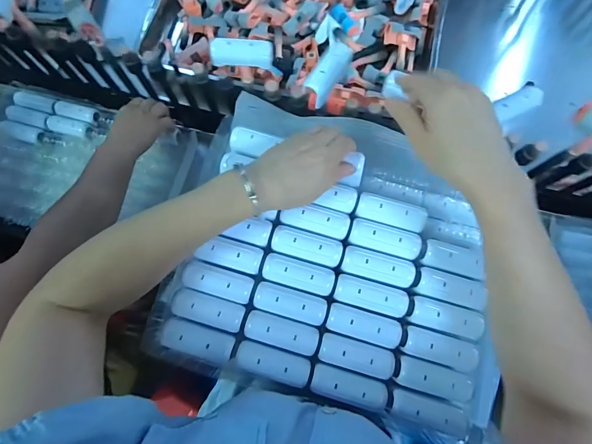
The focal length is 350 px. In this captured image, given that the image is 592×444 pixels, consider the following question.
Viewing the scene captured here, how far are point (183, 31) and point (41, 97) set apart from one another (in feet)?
1.005

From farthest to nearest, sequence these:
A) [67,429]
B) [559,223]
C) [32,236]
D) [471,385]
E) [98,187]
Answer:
1. [559,223]
2. [98,187]
3. [32,236]
4. [471,385]
5. [67,429]

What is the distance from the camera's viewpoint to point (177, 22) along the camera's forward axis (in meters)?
0.760

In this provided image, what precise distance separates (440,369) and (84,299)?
33.1 centimetres

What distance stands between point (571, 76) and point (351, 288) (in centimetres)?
109.2

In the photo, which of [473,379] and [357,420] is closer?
[357,420]

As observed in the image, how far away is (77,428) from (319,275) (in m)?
0.233

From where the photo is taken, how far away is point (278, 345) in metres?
0.356

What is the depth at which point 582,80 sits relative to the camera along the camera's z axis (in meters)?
1.003

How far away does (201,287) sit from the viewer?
0.365 m

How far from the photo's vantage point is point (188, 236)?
0.325 meters

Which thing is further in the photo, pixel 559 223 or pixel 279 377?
pixel 559 223

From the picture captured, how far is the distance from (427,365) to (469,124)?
23.2cm

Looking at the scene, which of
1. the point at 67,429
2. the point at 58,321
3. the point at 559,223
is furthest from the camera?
the point at 559,223

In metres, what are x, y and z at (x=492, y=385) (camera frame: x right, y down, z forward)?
(0.190, 0.158, 0.343)

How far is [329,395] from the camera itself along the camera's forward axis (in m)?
0.346

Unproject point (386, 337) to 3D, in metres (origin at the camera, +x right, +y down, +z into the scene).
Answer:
(0.092, 0.117, 0.359)

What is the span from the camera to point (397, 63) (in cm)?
71.3

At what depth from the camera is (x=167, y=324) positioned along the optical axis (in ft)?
1.157

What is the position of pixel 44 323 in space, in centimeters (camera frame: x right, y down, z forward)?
(-19.4, 7.9, 27.4)

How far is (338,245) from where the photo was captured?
38.1 centimetres

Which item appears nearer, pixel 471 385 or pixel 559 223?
pixel 471 385

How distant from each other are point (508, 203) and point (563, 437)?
17.2 cm
